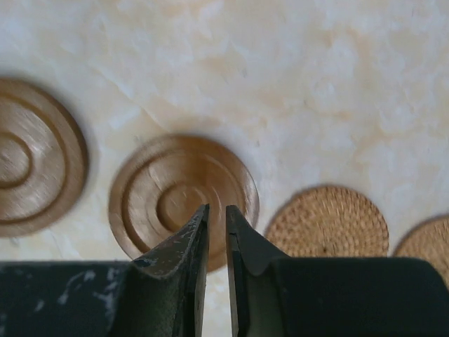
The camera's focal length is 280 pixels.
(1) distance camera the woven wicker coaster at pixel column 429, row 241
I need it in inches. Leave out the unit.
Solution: 9.1
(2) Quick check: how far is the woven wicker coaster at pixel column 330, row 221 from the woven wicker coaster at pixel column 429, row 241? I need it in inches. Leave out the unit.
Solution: 3.7
